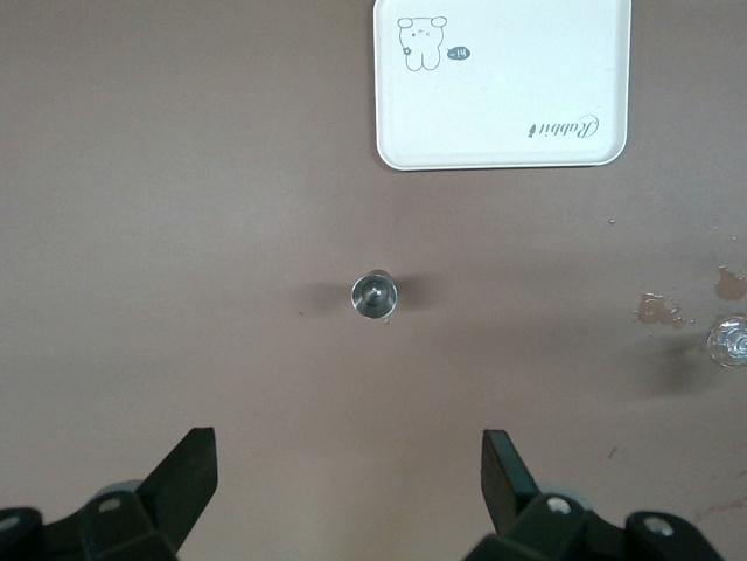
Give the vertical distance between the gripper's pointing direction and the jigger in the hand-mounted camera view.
Up: 1.7 cm.
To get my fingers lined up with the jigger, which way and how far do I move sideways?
Right: 0.6 cm.
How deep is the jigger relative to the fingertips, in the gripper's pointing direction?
39.5 cm.
